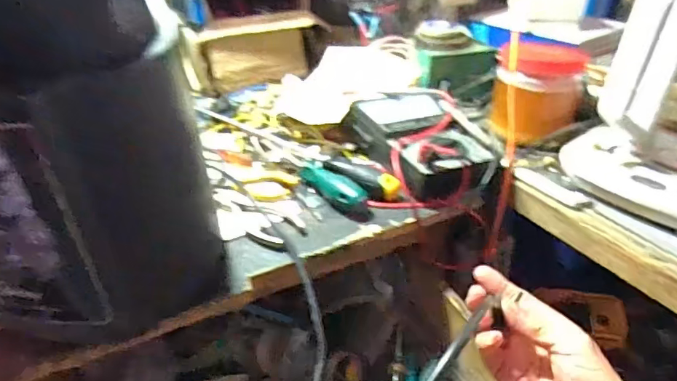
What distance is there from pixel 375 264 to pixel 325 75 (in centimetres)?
27.9

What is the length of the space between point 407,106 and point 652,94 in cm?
25.1

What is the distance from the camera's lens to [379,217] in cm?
49.0

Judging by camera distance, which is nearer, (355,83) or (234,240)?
(234,240)

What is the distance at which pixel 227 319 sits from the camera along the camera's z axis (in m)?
0.538

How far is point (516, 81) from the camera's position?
56.1cm

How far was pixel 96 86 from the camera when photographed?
322 millimetres

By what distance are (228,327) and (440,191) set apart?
0.907 feet

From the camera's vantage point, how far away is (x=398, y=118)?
559 millimetres

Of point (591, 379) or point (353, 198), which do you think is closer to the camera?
point (591, 379)

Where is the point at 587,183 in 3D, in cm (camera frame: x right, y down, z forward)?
(24.5, -0.7, 47.3)

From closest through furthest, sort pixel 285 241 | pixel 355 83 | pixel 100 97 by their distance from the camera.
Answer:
pixel 100 97 < pixel 285 241 < pixel 355 83

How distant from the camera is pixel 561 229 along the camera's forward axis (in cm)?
49.0

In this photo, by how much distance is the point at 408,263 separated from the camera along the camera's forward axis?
0.580 m

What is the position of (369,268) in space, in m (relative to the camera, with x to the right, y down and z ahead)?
(0.036, 0.090, 0.556)

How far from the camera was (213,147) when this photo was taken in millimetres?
592

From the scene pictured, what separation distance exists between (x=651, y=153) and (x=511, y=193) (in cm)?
13.6

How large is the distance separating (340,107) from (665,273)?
387mm

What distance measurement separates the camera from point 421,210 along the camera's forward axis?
0.490m

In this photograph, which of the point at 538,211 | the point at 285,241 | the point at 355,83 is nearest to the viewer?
the point at 285,241

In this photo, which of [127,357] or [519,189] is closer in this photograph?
[127,357]

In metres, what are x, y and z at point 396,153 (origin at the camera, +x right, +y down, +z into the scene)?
(0.060, -0.039, 0.498)

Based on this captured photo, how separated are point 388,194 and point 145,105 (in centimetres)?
25.1
